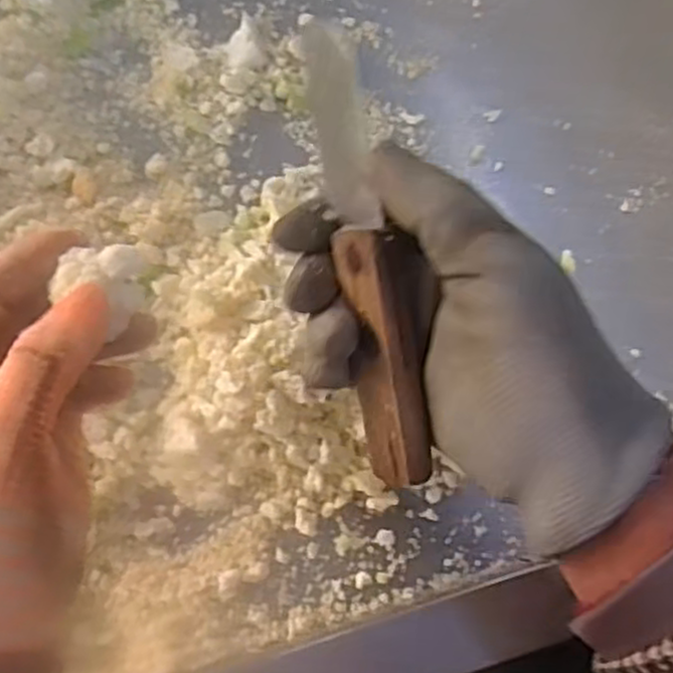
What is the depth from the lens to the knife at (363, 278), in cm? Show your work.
Edges: (340, 32), (421, 485)
Physical size parallel to the image plane ≈ 16.6 cm
Size in pixels = √((421 - 340)² + (485 - 32)²) = 460 px
Focal length ≈ 770 px
Depth = focal length × physical size / size in pixels = 770 × 16.6 / 460 = 27.8 cm
